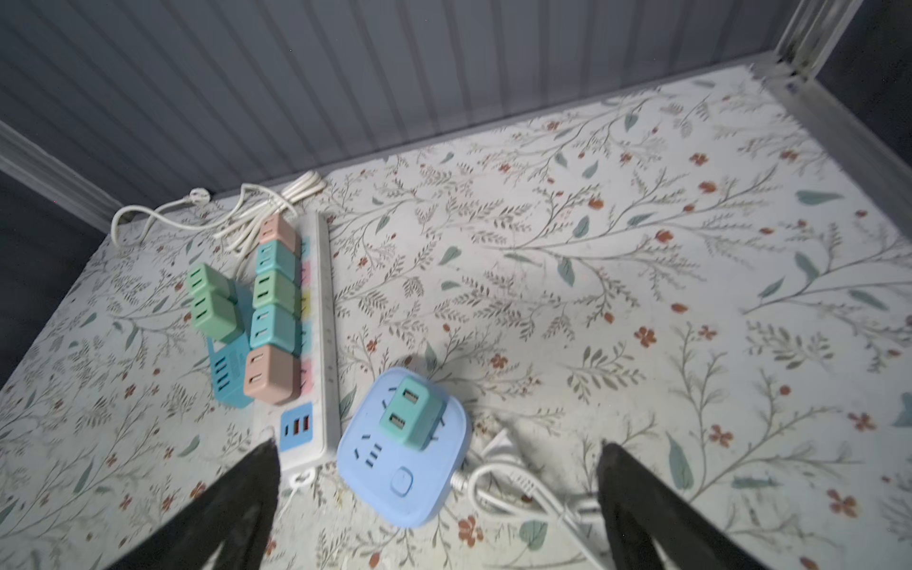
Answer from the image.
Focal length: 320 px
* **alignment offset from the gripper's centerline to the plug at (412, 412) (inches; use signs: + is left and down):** (0.7, 3.7)
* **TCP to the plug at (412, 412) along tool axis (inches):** 4.0
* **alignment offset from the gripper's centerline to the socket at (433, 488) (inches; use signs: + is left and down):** (0.1, 6.0)
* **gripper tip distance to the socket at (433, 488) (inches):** 6.9
